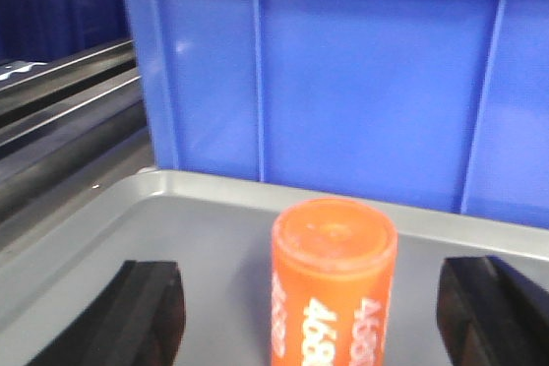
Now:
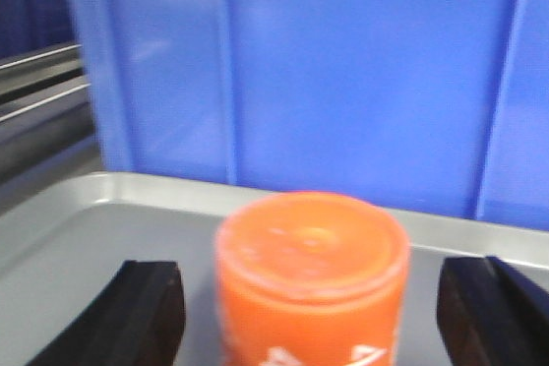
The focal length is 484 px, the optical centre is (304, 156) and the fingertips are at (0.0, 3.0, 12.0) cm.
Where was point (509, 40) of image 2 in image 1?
[485, 68]
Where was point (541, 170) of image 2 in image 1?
[514, 172]
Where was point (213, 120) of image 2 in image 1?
[246, 128]
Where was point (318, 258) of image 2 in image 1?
[338, 244]
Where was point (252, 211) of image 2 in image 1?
[293, 212]
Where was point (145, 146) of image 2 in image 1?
[190, 147]
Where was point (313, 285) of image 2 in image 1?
[336, 261]
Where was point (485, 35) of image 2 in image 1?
[466, 63]
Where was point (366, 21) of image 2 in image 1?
[371, 53]
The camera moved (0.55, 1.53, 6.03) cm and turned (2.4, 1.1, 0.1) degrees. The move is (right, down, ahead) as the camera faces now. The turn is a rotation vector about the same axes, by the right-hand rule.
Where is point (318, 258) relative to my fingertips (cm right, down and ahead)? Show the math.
In image 1: (338, 244)
Lens distortion: small
With the camera's turn undone = (338, 244) rotated by (-2.4, -1.1, -0.1) degrees = (329, 265)
Parallax in x = 329 − 318 = 11 px
Pixels from centre = 329 − 304 = 25 px
Depth = (focal length × move right − pixels from centre × move ahead) ÷ parallax = (484 × 0.55 − 25 × 6.03) ÷ 11 = (266.2 − 150.75) ÷ 11 = 115.45 ÷ 11 = 10.5 cm
Right of the camera = (x − centre x) × depth ÷ focal length = (318 − 304) × 10.5 ÷ 484 = 0.3 cm
Down from the camera = (y − centre y) × depth ÷ focal length = (258 − 156) × 10.5 ÷ 484 = 2.2 cm
From the fingertips = (right, down, depth) − fingertips = (0.3, 2.2, 10.5) − (0.0, 3.0, 12.0) = (0.3, -0.8, -1.5) cm
Is that point where the fingertips would close? maybe
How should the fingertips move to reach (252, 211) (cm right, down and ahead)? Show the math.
In image 1: (293, 212)
Lens distortion: small
With the camera's turn undone = (293, 212) rotated by (-2.4, -1.1, -0.1) degrees = (284, 233)
Parallax in x = 284 − 252 = 32 px
Pixels from centre = 284 − 304 = -20 px
Depth = (focal length × move right − pixels from centre × move ahead) ÷ parallax = (484 × 0.55 − (-20) × 6.03) ÷ 32 = (266.2 − (-120.6)) ÷ 32 = 386.8 ÷ 32 = 12.1 cm
Right of the camera = (x − centre x) × depth ÷ focal length = (252 − 304) × 12.1 ÷ 484 = -1.3 cm
Down from the camera = (y − centre y) × depth ÷ focal length = (211 − 156) × 12.1 ÷ 484 = 1.4 cm
From the fingertips = (right, down, depth) − fingertips = (-1.3, 1.4, 12.1) − (0.0, 3.0, 12.0) = (-1.3, -1.6, 0.1) cm
Is that point where the fingertips would close? maybe
